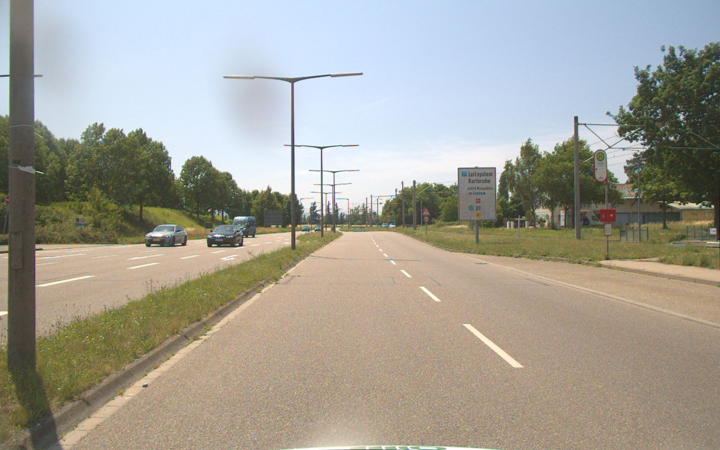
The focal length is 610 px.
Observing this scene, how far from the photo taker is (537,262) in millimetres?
25031

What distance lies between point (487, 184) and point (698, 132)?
18.1m

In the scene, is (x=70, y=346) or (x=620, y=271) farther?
(x=620, y=271)

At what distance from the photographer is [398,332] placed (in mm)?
8790

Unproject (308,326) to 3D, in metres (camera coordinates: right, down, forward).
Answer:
(-0.88, 1.53, 9.26)

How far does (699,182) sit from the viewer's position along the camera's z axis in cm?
4383

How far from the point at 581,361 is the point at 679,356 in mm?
1419

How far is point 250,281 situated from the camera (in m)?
14.2

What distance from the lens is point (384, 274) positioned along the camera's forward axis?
1935 cm

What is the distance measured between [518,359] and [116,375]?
4.35 m

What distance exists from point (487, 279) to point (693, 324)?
820cm

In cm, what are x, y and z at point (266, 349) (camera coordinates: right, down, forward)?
(-123, 151, 750)

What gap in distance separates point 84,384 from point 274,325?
4412 mm

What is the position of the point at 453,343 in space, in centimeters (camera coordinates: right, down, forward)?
(117, 154, 804)

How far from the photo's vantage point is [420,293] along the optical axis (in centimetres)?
1400

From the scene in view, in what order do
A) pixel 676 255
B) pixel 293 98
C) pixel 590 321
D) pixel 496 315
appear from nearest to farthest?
pixel 590 321 < pixel 496 315 < pixel 676 255 < pixel 293 98

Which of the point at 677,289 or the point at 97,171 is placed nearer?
the point at 677,289

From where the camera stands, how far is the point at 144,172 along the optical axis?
6494 centimetres

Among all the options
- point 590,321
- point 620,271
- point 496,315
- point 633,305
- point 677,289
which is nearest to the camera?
point 590,321

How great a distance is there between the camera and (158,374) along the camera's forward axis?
612cm

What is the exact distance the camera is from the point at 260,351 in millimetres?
7419

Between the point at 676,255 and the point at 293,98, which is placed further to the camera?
the point at 293,98

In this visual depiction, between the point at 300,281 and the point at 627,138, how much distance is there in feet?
124
